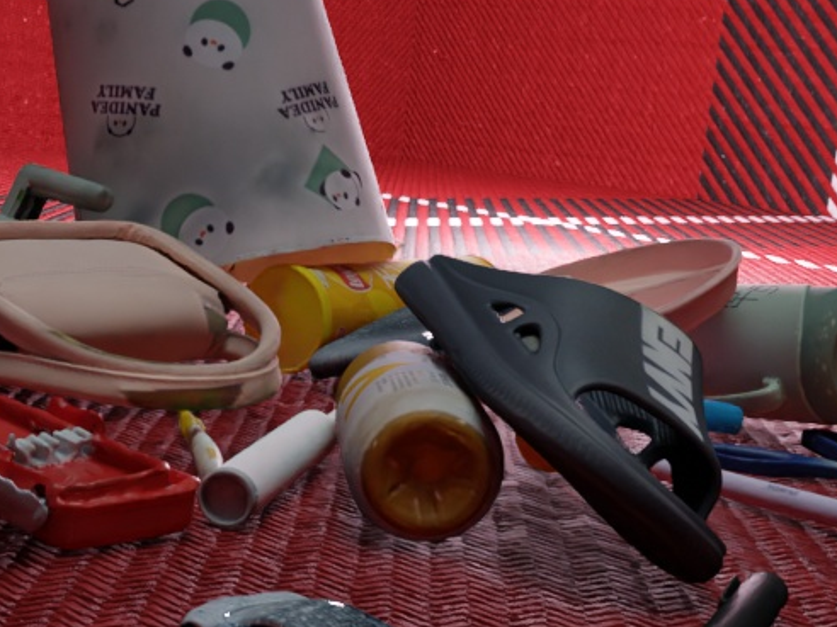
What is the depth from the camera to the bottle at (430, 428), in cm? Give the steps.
Edge pixels: (419, 344), (419, 540)
Actual span across the view ≈ 9.3 cm
Span in the image = 540 - 344 = 196 px
Focal length ≈ 1560 px
Distance = focal length × actual span / span in the image = 1560 × 9.3 / 196 = 74.0 cm
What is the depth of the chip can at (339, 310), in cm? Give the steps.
Edge pixels: (249, 287), (392, 287)
Actual span across the view ≈ 9.9 cm
Span in the image = 392 - 249 = 143 px
Distance = focal length × actual span / span in the image = 1560 × 9.9 / 143 = 108.0 cm
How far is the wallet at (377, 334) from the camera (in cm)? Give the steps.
Edge pixels: (307, 365), (423, 325)
Actual span across the view ≈ 7.6 cm
Span in the image = √((423 - 307)² + (365 - 325)²) = 123 px
Distance = focal length × actual span / span in the image = 1560 × 7.6 / 123 = 96.4 cm
